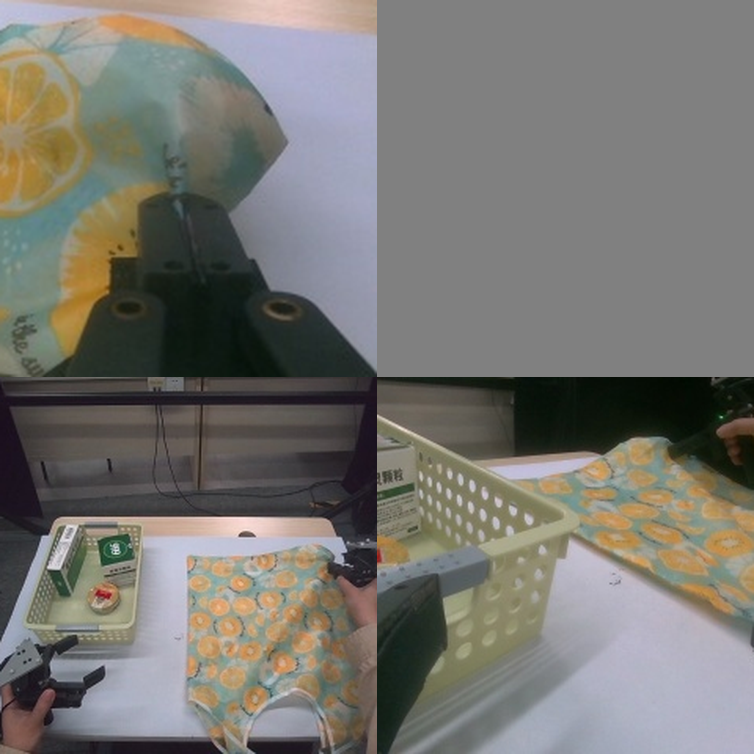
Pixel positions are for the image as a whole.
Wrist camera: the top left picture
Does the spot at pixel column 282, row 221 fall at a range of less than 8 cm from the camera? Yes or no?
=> no
